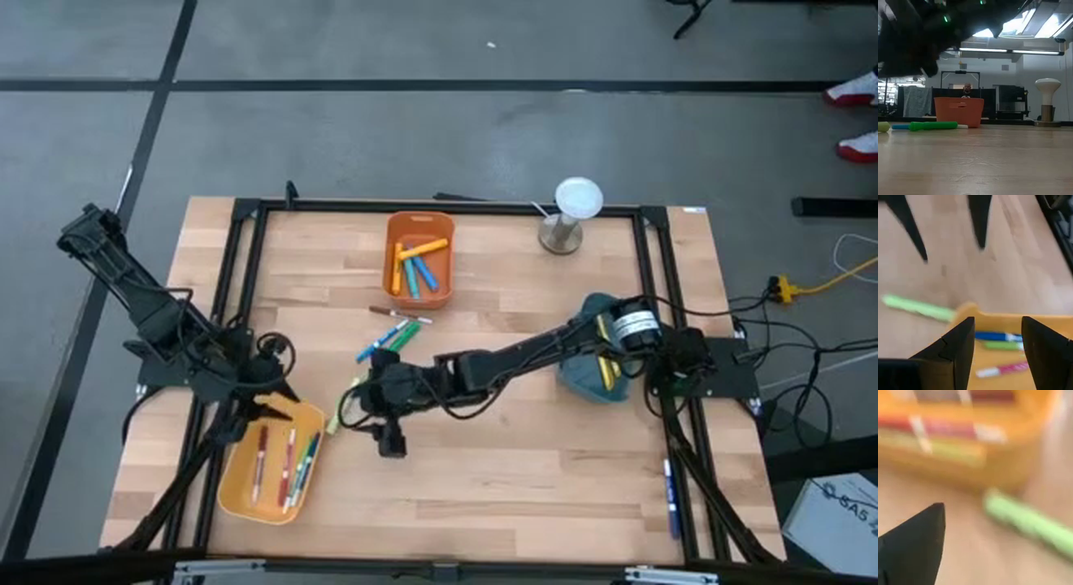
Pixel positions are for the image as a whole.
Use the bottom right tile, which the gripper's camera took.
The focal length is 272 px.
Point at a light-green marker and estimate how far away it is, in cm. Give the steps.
Location: (1038, 528)
Endpoints: (1038, 539), (1050, 518)
Size in pixels = sqrt((1050 - 1038)^2 + (539 - 518)^2) = 24 px
Actual size: about 1.8 cm
Distance = focal length * actual size / size in pixels = 272 * 1.8 / 24 = 20.4 cm
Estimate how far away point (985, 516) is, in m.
0.213
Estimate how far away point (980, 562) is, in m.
0.193
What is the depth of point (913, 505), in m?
0.223
